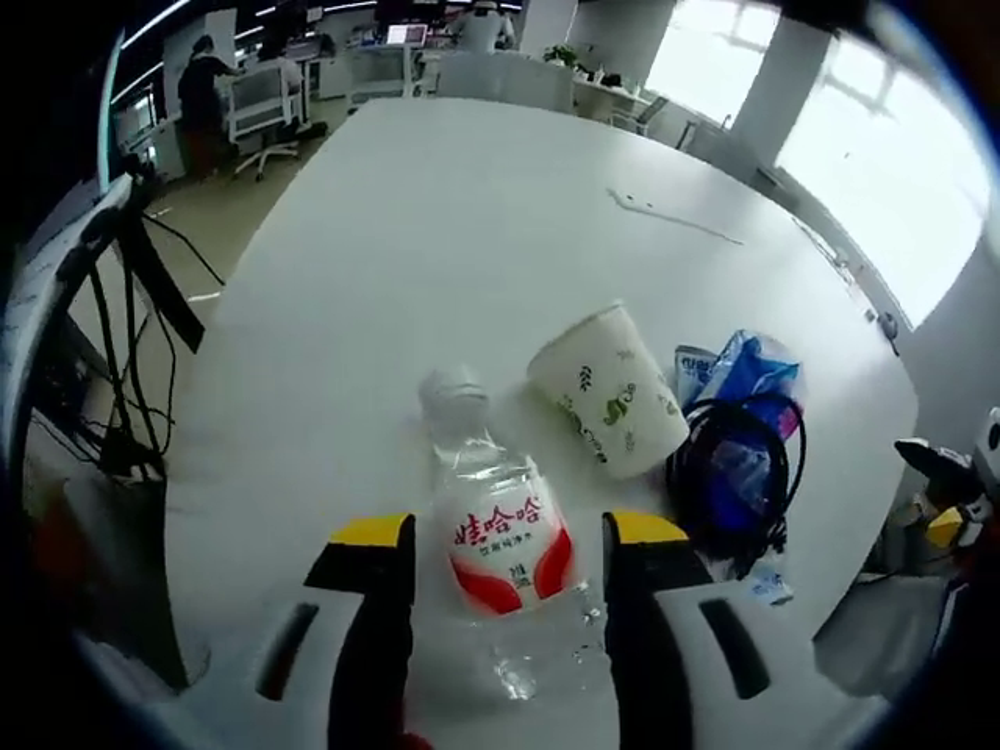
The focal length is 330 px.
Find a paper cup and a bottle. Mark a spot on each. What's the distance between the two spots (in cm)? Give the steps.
Paper cup: pixel (599, 374), depth ≈ 15.4 cm
Bottle: pixel (505, 535), depth ≈ 10.9 cm
Offset in the image plane ≈ 7.3 cm
Depth offset = 15.4 − 10.9 = 4.5 cm
Distance = √(offset in the image plane² + depth offset²) = √(7.3² + 4.5²) = 8.6 cm
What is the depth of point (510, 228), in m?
0.304
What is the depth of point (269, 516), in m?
0.132
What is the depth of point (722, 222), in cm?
49.8
